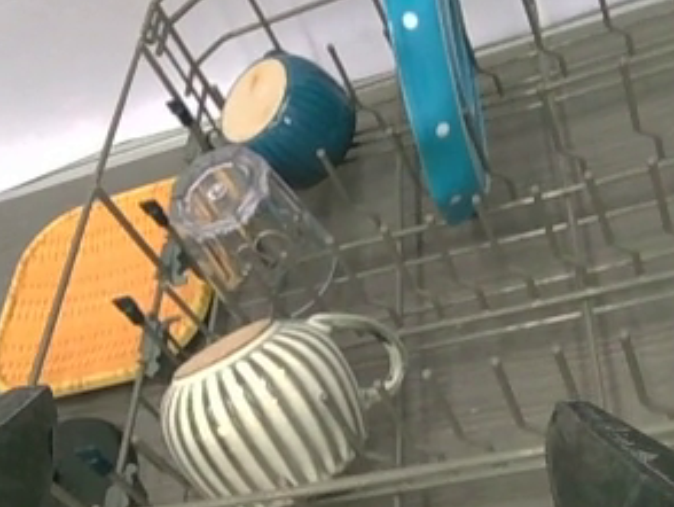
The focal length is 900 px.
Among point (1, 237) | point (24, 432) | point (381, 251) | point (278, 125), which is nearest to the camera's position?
point (24, 432)

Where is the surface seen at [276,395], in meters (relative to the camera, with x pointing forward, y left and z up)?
(0.410, 0.028, -0.066)

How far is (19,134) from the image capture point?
34.53 inches

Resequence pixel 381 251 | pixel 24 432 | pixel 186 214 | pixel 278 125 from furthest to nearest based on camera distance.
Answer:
1. pixel 381 251
2. pixel 278 125
3. pixel 186 214
4. pixel 24 432

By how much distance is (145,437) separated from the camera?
23.68 inches

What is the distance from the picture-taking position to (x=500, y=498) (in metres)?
0.476

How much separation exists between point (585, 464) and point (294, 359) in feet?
0.976

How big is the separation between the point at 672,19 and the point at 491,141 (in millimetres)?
158

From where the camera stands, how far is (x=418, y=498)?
1.625 ft

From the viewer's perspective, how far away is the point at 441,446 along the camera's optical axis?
0.509 metres

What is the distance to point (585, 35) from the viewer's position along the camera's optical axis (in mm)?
683

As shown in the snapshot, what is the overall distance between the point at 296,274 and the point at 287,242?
0.024 m

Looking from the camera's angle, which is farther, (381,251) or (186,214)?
(381,251)

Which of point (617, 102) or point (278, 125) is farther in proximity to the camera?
point (617, 102)

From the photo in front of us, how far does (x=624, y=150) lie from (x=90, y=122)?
50.3 cm

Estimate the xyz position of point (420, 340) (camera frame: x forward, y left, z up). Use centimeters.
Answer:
(56.1, -5.2, -5.5)

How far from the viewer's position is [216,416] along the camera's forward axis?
16.11 inches

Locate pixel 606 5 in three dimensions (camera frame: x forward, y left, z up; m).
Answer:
(0.676, -0.197, 0.181)

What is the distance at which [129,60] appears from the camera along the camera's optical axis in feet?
2.634

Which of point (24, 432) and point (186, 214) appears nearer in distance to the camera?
point (24, 432)

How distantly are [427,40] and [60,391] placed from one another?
0.372 metres

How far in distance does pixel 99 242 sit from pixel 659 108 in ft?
1.464

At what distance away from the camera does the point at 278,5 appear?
2.347 ft
